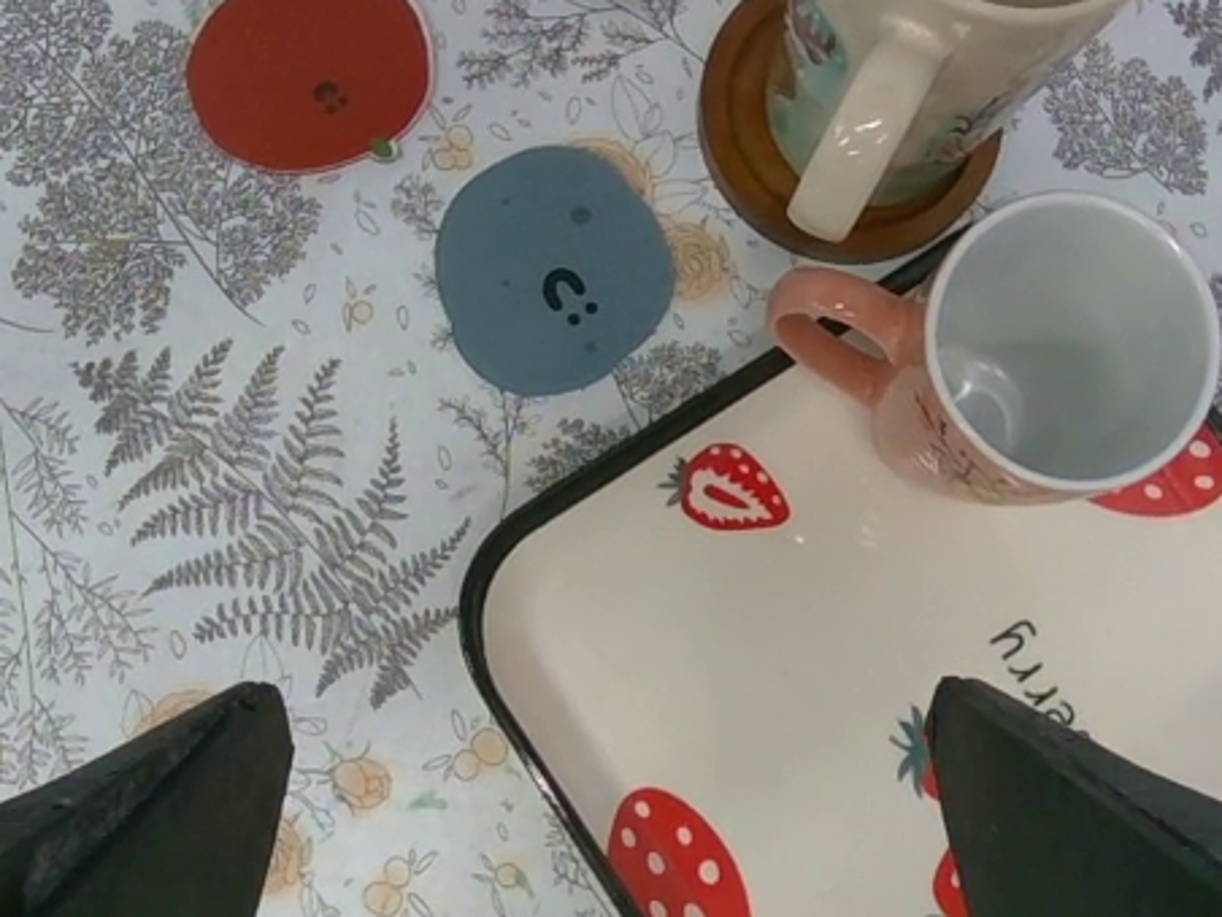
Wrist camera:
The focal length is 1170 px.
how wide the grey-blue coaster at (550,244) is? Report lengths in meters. About 0.083 meters
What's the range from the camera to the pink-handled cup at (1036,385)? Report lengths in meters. About 0.395 meters
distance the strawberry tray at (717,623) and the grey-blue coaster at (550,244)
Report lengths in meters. About 0.145 meters
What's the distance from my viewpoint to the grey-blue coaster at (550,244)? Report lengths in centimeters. About 41.3 centimeters
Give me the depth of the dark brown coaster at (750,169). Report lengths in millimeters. About 411 millimeters
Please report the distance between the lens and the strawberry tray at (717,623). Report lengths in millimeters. About 401 millimeters
